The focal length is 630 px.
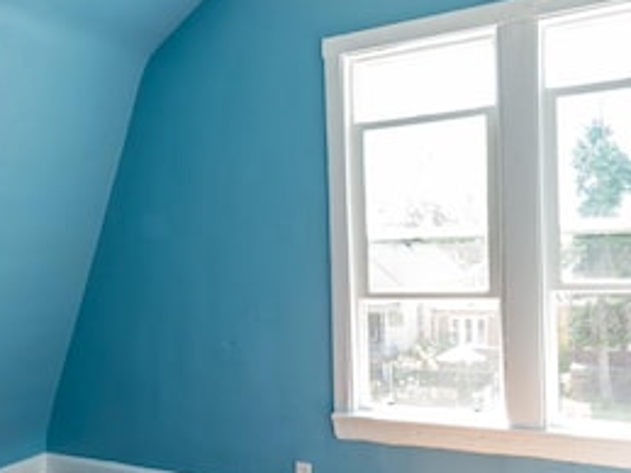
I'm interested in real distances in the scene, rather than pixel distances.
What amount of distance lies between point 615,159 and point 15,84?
2.47m

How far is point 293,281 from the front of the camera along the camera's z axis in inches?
119

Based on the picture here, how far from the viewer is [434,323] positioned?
2.77 metres

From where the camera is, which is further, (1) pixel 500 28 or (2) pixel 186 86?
(2) pixel 186 86

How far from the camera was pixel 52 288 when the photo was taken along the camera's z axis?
3.52 meters

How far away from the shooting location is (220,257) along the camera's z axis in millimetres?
3228

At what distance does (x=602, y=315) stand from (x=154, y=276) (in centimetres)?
224

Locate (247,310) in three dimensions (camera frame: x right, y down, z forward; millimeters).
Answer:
(-326, 379, 3157)

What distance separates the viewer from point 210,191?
3.25m

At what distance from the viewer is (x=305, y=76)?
9.84ft

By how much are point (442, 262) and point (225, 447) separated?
1484 mm

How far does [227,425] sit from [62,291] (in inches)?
47.5

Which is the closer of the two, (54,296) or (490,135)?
(490,135)

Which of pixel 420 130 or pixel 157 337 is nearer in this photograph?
pixel 420 130

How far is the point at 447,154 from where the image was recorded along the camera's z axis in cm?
274

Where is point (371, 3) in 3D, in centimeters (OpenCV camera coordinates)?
(26, -101, 285)

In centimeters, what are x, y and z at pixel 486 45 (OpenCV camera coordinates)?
(72, -79, 267)

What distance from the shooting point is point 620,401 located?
2.36 metres

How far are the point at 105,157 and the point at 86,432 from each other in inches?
63.5

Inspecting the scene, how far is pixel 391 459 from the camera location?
2781 mm

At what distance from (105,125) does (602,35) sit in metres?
2.36
